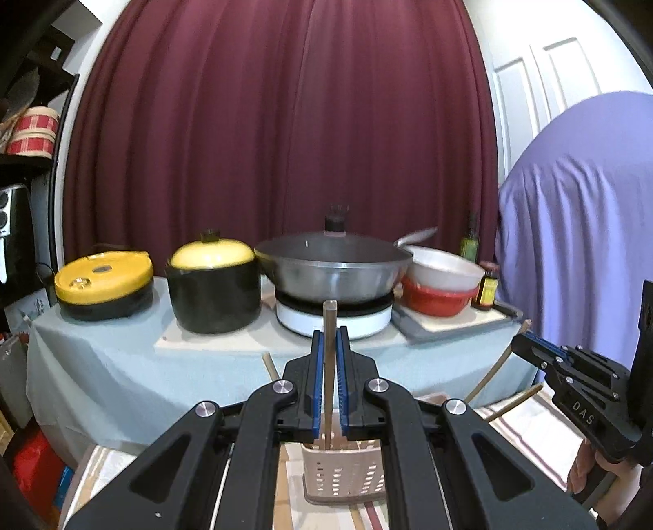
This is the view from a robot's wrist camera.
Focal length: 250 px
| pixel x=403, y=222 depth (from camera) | 0.91 m |
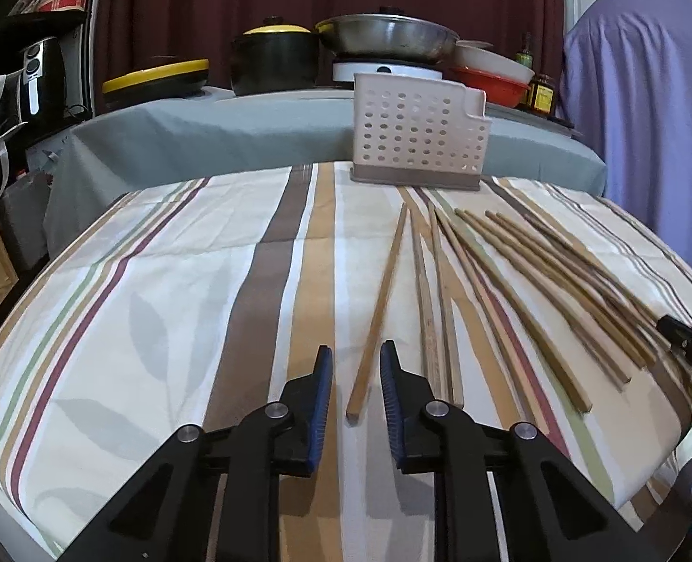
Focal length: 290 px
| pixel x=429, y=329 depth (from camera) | 0.16 m |
